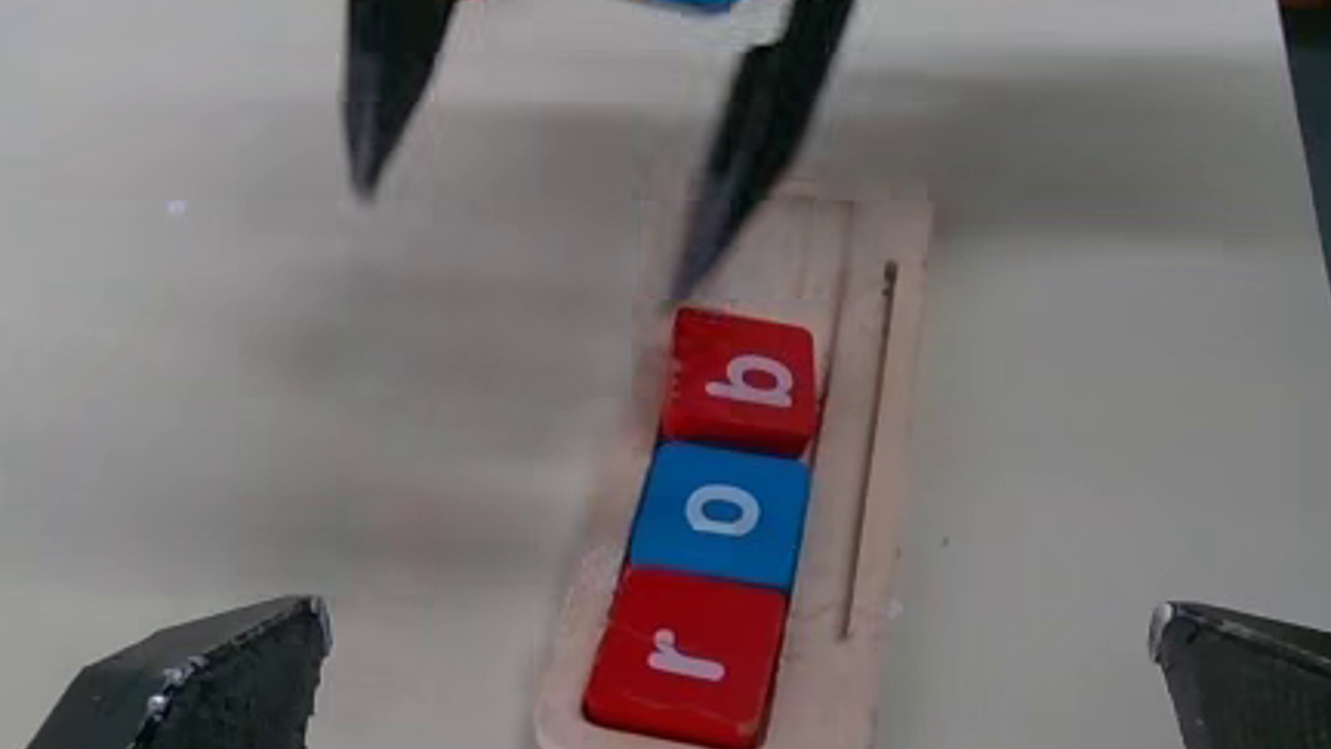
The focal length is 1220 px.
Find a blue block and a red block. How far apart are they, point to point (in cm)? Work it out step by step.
Blue block: at (725, 513), depth: about 23.3 cm
Red block: at (688, 651), depth: about 21.4 cm
Offset across the image: about 2.6 cm
Depth offset = 23.3 - 21.4 = 1.9 cm
Total distance = sqrt(offset across the image^2 + depth offset^2) = sqrt(2.6^2 + 1.9^2) = 3.2 cm
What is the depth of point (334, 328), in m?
0.269
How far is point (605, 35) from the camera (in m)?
0.339
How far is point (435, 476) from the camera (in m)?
0.245
